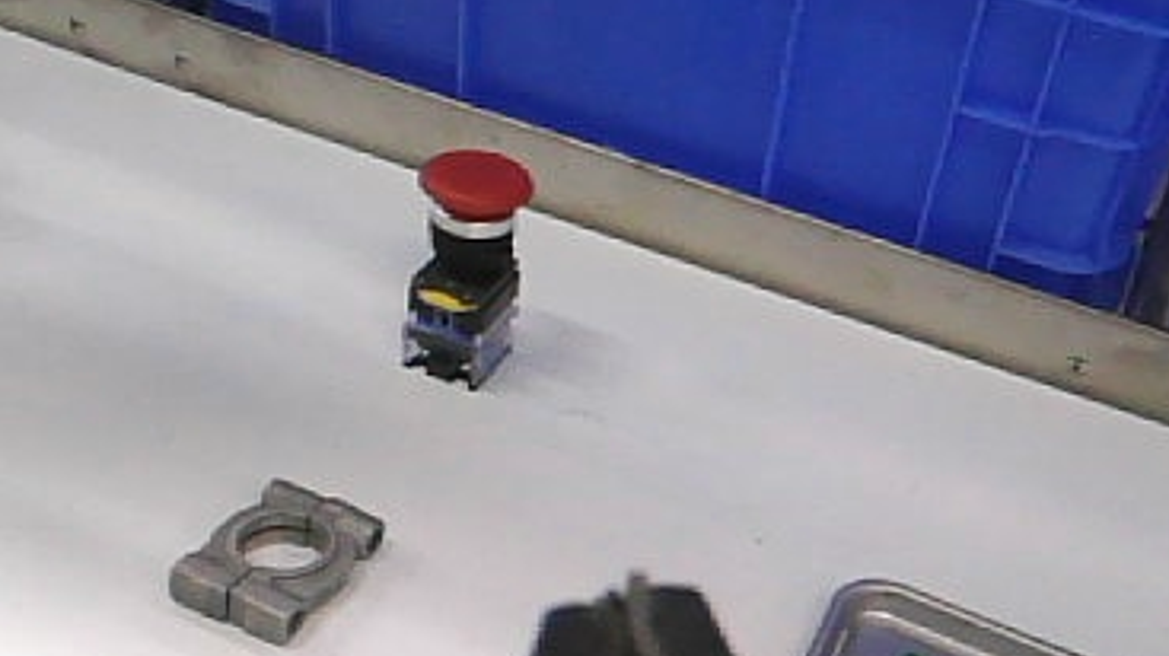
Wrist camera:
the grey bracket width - 50 mm
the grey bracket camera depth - 436 mm
